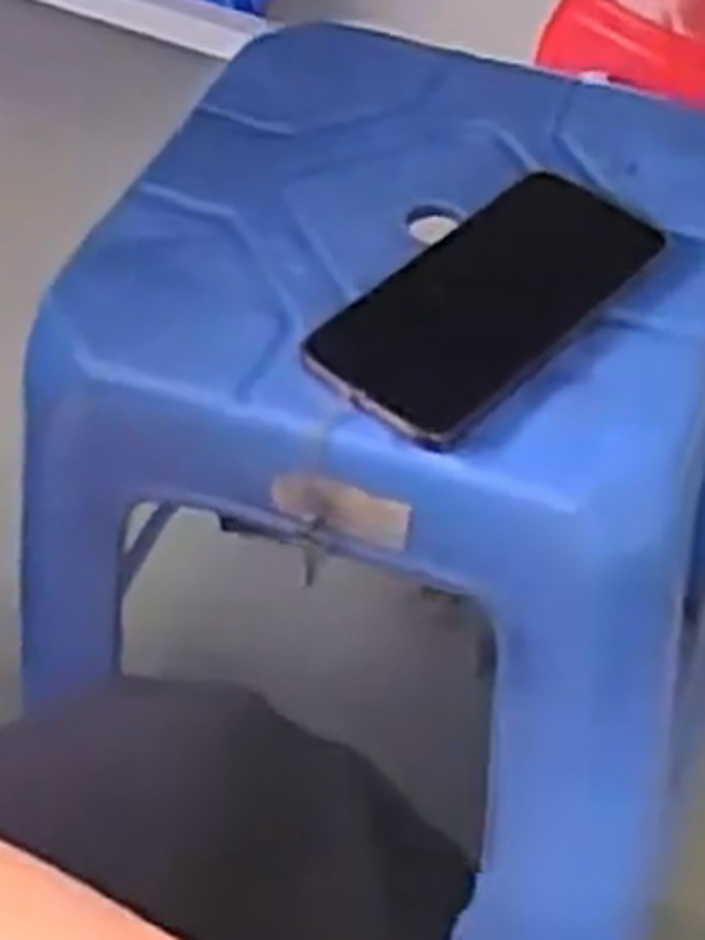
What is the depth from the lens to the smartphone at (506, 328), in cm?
62.2
